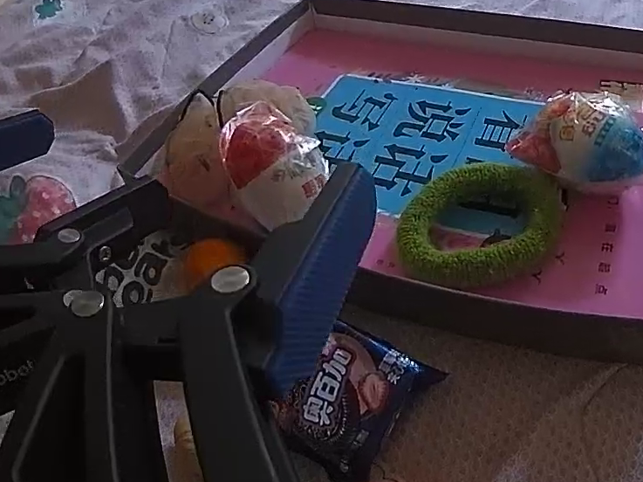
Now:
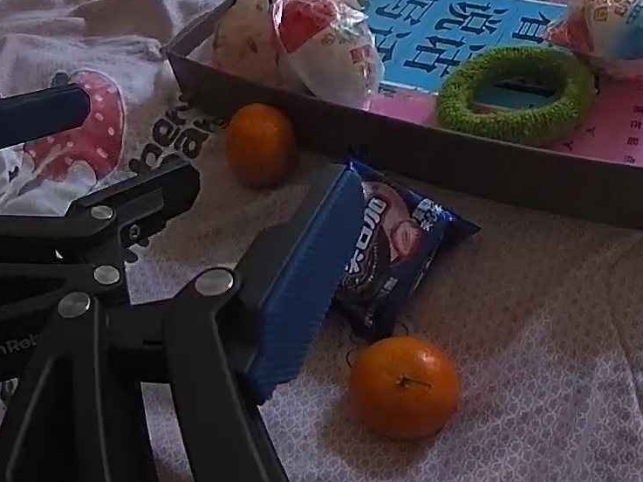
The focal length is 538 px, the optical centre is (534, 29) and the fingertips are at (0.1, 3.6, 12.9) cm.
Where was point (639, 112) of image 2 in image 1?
[610, 231]
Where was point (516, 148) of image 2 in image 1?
[481, 299]
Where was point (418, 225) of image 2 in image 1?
[385, 378]
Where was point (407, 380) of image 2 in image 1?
out of view
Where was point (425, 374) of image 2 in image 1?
out of view
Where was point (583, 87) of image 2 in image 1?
[550, 215]
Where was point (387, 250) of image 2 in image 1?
[356, 402]
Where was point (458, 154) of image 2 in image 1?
[422, 296]
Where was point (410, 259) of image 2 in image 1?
[380, 412]
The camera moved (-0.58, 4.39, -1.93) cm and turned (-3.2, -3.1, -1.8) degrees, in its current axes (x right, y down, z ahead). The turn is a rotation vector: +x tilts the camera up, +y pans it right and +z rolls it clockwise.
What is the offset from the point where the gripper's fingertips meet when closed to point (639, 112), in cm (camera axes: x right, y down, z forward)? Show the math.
Match in image 1: (610, 231)
Lens distortion: too large to triangulate
Depth by eye ≈ 26.9 cm
Right of the camera ≈ 5.4 cm
Down from the camera ≈ 4.2 cm
From the fingertips = (right, down, depth) − fingertips = (5.4, 4.2, 26.9) − (0.1, 3.6, 12.9) = (5.3, 0.6, 14.0) cm
Between the fingers? no
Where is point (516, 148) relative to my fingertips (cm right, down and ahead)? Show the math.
Match in image 1: (481, 299)
Lens distortion: too large to triangulate
Depth by eye ≈ 20.9 cm
Right of the camera = (x − centre x) × depth / focal length = (516 − 534) × 20.9 / 538 = -0.7 cm
Down from the camera = (y − centre y) × depth / focal length = (148 − 29) × 20.9 / 538 = 4.6 cm
From the fingertips = (right, down, depth) − fingertips = (-0.7, 4.6, 20.9) − (0.1, 3.6, 12.9) = (-0.8, 1.0, 8.0) cm
Between the fingers? no
